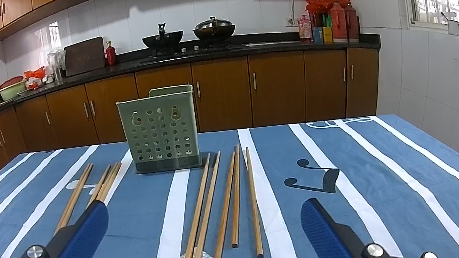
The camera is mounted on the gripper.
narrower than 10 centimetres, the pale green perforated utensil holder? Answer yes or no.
no

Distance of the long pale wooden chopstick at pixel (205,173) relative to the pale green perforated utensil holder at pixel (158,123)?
11.8 centimetres

